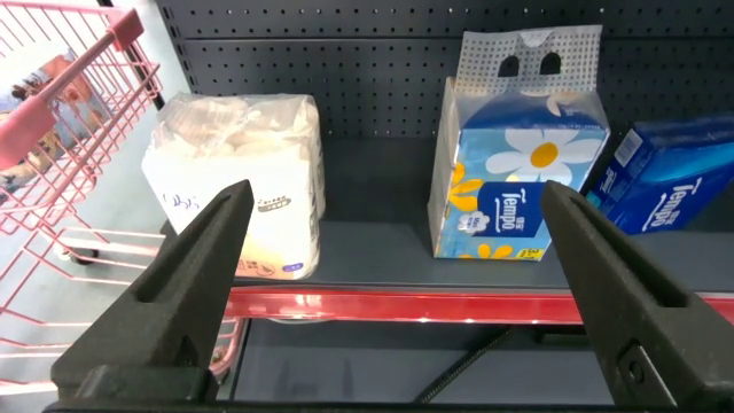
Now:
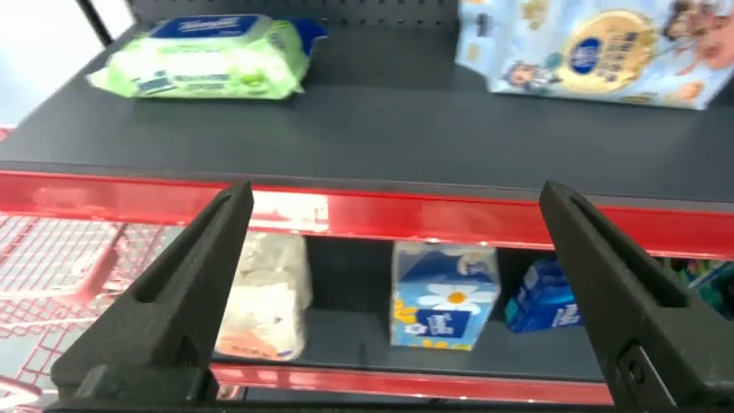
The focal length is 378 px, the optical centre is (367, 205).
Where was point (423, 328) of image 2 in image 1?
[484, 221]
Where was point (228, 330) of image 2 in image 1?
hidden
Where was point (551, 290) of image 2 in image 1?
[661, 158]
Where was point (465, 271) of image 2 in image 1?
[557, 111]
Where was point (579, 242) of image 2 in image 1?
on the gripper
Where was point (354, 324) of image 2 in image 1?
[383, 236]
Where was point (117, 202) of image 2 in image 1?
out of view
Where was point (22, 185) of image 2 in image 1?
out of view
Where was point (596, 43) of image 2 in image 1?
out of view
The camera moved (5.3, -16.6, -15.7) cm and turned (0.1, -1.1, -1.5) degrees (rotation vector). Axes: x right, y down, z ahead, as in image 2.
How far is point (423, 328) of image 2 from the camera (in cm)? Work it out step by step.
Match in image 1: (484, 221)
Lens distortion: small
Without the rotation = (484, 221) rotated by (-0.1, 1.1, 1.5) degrees = (492, 225)
Shift in y = 225 − 328 = -103 px
Pixels from centre = 225 − 205 = 20 px
Depth = (focal length × move down − pixels from centre × move ahead) ÷ shift = (378 × (-16.6) − 20 × (-15.7)) ÷ (-103) = (-6274.8 − (-314)) ÷ (-103) = -5960.8 ÷ (-103) = 57.9 cm
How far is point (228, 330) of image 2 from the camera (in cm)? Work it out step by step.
Match in image 1: hidden, so can't triangulate
Estimated depth ≈ 55.8 cm
